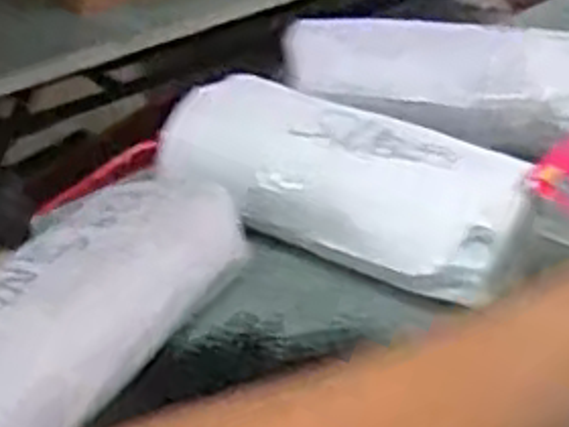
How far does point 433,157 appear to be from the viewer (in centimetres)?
78.2

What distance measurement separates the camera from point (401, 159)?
0.790 m

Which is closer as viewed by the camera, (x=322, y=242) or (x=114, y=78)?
(x=322, y=242)

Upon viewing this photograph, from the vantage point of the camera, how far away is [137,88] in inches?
67.92

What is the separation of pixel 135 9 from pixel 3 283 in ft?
3.285

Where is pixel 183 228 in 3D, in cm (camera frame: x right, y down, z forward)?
(-6.4, 1.0, 74.6)

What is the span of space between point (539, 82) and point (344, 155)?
0.199 meters

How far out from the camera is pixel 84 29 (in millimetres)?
1596

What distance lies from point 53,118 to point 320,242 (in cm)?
90.1

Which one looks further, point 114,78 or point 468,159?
point 114,78

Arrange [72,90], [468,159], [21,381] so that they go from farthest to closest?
[72,90] → [468,159] → [21,381]

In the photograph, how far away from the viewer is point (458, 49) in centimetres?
92.5

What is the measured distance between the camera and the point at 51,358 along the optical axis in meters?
0.700

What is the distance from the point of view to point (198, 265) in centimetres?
73.9

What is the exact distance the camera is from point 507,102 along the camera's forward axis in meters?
0.922

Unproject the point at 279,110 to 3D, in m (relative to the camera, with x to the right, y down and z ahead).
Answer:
(-0.004, -0.074, 0.840)

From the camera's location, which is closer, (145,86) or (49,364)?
(49,364)

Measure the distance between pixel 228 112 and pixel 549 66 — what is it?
0.849 feet

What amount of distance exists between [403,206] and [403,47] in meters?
0.196

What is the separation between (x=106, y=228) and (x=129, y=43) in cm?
96.3

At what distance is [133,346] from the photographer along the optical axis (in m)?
0.722

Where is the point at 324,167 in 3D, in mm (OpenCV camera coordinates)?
(28, -32, 823)

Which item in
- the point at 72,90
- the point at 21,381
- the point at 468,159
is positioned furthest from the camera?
the point at 72,90
